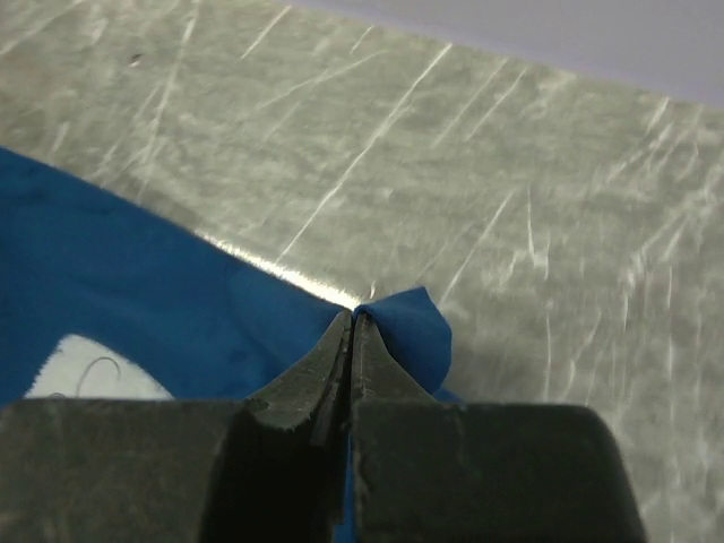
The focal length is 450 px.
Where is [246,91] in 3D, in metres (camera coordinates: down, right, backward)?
(-0.152, -0.107, -0.378)

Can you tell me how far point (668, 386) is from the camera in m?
0.273

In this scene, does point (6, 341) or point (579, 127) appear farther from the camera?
point (6, 341)

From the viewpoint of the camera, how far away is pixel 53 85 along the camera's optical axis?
42.5 cm

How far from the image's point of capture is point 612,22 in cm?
32.0

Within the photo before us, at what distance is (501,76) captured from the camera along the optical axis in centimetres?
33.5

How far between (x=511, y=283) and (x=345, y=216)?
5.12 inches

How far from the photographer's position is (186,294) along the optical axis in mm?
341

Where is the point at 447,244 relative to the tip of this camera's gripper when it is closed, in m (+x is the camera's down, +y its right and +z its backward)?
(-0.036, 0.060, -0.169)

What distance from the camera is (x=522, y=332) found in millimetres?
296

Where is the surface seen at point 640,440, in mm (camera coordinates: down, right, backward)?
(105, 166, -270)

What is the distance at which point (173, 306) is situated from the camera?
0.341 metres

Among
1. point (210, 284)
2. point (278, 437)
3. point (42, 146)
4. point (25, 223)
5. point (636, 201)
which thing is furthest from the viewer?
point (42, 146)

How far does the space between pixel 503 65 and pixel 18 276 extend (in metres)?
0.430

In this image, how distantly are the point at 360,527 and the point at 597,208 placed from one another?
0.320 meters

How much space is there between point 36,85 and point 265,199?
0.282m

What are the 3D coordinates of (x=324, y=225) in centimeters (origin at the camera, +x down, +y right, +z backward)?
(-3.3, -3.6, -33.9)

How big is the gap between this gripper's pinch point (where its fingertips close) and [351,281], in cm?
17.8

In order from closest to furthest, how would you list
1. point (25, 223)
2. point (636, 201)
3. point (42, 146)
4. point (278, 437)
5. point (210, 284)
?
point (278, 437) < point (636, 201) < point (210, 284) < point (25, 223) < point (42, 146)

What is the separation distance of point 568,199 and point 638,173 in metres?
0.049

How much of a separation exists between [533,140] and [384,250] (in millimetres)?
134

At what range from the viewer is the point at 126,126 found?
0.397 meters

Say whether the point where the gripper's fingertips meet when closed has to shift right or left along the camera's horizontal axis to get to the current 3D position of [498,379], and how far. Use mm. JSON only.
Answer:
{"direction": "right", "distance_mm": 90}

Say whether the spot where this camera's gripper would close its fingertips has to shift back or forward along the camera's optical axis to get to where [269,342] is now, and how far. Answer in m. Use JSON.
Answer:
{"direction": "forward", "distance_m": 0.171}

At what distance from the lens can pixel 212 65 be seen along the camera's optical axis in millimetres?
391

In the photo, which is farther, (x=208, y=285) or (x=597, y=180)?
(x=208, y=285)
